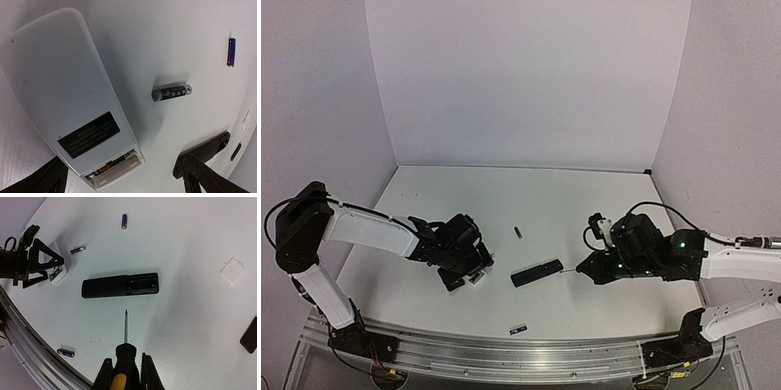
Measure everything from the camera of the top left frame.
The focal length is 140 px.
[INFO] the white remote at column 68, row 100/point column 107, row 45 closer to camera: white remote at column 68, row 100
[INFO] distance from point column 75, row 181 to point column 103, row 91 (m): 0.095
[INFO] 3D distance between the white remote at column 68, row 100 and point column 52, row 86 (m): 0.011
[INFO] farther target (point column 103, row 91, point column 75, row 181): point column 75, row 181
[INFO] distance camera to point column 52, row 86 (m): 0.061
[INFO] point column 132, row 24 to point column 89, row 129 dist (m): 0.077
